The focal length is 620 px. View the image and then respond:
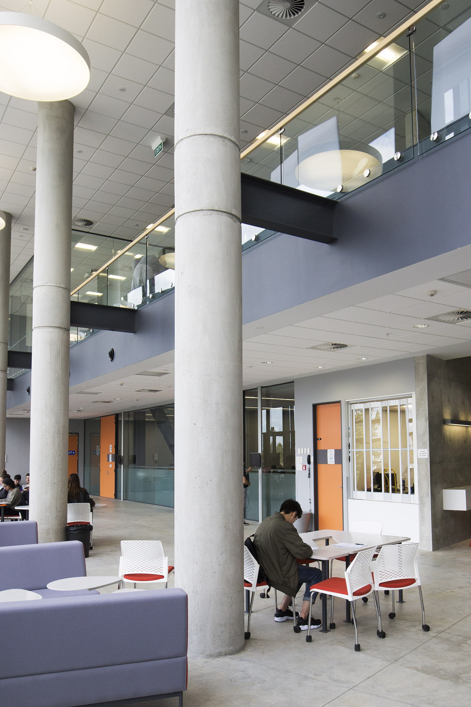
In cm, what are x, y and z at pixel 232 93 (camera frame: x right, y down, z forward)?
(-1, -216, 538)

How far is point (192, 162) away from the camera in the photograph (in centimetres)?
526

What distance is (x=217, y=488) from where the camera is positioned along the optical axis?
4950 millimetres

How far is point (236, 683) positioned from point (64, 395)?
20.4 feet

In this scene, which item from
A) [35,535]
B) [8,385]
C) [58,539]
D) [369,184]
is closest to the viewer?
[369,184]

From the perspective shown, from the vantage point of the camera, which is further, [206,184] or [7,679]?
[206,184]

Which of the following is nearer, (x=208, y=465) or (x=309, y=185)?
(x=208, y=465)

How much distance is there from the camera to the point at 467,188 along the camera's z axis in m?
5.43

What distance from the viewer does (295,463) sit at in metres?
14.0

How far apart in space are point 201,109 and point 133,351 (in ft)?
26.1

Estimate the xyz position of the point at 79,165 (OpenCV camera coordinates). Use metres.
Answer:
(-2.80, -3.37, 11.72)

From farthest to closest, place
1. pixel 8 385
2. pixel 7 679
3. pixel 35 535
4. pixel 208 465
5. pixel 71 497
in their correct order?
pixel 8 385, pixel 71 497, pixel 35 535, pixel 208 465, pixel 7 679

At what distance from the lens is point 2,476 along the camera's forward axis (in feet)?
46.4

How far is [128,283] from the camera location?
12856 mm

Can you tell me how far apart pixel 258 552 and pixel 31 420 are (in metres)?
5.46

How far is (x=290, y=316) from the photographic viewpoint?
317 inches

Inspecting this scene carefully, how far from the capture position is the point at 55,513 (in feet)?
30.7

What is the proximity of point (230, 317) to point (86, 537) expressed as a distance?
7118 millimetres

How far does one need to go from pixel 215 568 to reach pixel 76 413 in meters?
21.9

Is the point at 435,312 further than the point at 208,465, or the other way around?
the point at 435,312

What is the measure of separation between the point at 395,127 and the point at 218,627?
5011 millimetres

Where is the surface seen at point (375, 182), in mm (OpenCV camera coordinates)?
(1460, -1754, 6482)

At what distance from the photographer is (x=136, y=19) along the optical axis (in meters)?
7.87
